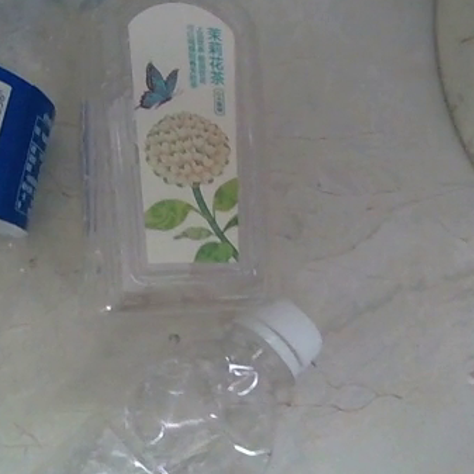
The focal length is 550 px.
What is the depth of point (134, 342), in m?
0.210
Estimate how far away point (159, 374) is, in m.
0.210
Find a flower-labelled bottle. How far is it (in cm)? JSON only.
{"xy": [173, 107], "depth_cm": 15.5}
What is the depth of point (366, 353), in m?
0.233
